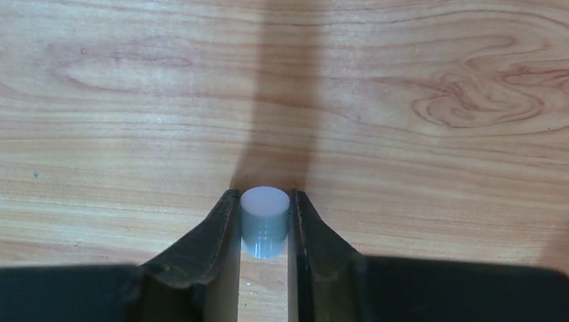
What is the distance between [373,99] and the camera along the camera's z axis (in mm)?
130

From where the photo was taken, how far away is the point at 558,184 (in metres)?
0.152

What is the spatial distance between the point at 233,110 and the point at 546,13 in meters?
0.106

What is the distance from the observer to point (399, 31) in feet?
0.388

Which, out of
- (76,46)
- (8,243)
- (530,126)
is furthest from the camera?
(8,243)

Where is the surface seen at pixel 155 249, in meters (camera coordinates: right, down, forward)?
(-0.060, 0.041, 0.166)

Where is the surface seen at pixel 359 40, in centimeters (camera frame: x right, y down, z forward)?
(2.4, -4.0, 11.9)

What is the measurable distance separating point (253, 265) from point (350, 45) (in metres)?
0.108

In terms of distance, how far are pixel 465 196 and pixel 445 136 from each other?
32 millimetres

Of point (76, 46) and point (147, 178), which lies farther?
point (147, 178)

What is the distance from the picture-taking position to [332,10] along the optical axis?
114 millimetres

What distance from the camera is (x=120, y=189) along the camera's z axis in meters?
0.147

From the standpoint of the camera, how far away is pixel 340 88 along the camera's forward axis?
0.128 m

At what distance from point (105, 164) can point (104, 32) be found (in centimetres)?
5.3

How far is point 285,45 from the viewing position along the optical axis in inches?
4.70

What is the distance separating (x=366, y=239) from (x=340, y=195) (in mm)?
28

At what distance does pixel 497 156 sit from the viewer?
5.66 inches

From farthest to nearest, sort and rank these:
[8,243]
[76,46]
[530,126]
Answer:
[8,243], [530,126], [76,46]

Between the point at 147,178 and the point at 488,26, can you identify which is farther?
the point at 147,178

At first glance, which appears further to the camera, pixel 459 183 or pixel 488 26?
pixel 459 183

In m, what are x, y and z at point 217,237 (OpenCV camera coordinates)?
(-0.018, 0.021, 0.098)

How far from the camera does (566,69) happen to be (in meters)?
0.127

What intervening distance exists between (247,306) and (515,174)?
0.137m
